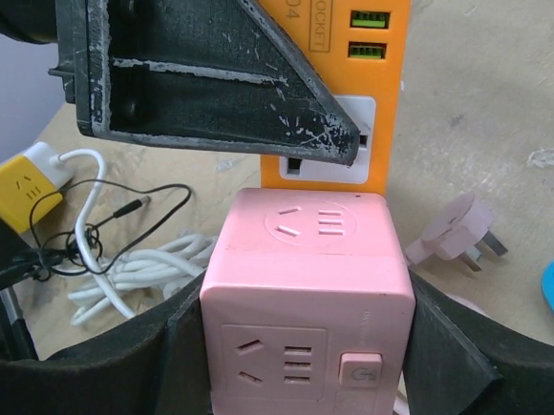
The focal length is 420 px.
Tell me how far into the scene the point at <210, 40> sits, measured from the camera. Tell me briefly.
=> It's roughly 4.7 inches from the lens.
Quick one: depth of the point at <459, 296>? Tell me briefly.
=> The depth is 8.7 inches.
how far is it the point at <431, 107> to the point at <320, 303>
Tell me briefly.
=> Roughly 8.4 inches in a straight line.
